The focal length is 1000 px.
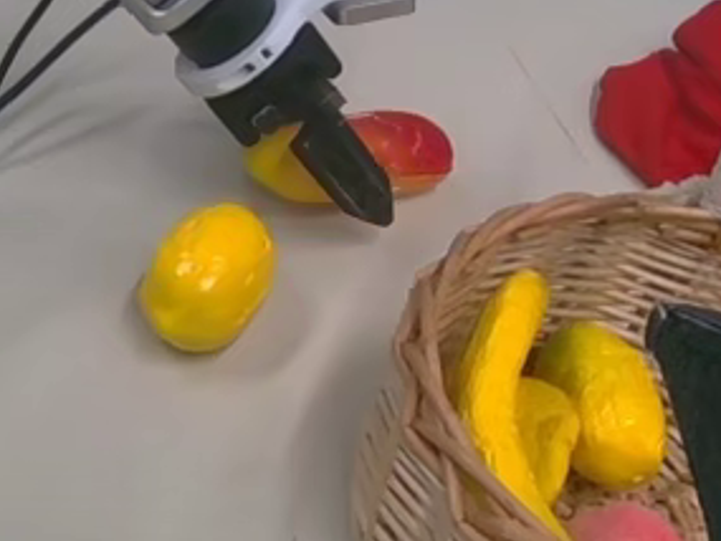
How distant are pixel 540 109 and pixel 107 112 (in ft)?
0.851

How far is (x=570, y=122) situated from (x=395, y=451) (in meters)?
0.354

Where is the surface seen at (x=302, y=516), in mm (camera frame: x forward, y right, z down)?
(362, -22, 88)

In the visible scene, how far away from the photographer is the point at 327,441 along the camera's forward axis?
15.34 inches

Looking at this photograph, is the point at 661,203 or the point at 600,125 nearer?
the point at 661,203

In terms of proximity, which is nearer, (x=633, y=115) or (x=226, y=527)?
(x=226, y=527)

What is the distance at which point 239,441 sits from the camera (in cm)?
38.2

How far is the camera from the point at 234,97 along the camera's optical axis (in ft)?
1.373

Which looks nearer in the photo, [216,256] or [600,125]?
[216,256]

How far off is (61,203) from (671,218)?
0.263 m

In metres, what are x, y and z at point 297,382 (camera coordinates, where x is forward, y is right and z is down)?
(0.408, -0.027, 0.045)

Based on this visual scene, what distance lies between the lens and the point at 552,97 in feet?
2.049

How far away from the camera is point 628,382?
1.205ft

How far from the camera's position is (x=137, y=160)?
488 mm

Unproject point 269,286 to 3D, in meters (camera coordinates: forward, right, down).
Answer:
(0.406, -0.038, 0.006)

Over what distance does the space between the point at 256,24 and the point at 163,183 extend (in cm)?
11.2

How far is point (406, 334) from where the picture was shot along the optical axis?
317 millimetres

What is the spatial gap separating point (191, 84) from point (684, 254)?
20.6cm

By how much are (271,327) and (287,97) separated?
0.098m

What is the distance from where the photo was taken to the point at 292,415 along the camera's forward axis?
1.296ft

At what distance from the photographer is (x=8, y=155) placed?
1.536 feet
